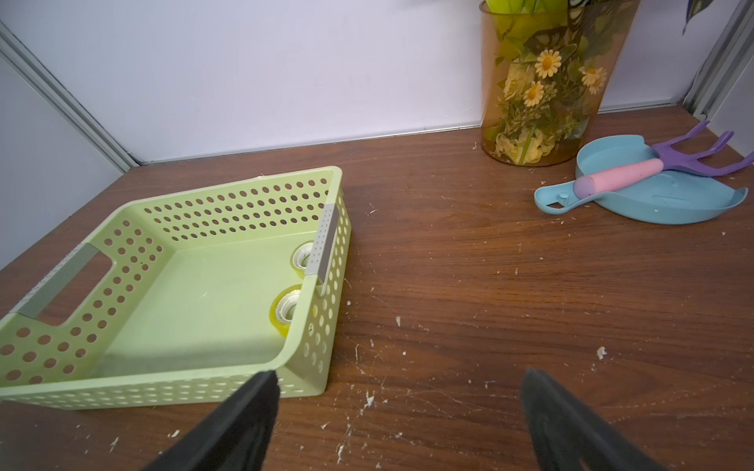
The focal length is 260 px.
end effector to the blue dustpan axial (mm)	216
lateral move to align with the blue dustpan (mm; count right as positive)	+306
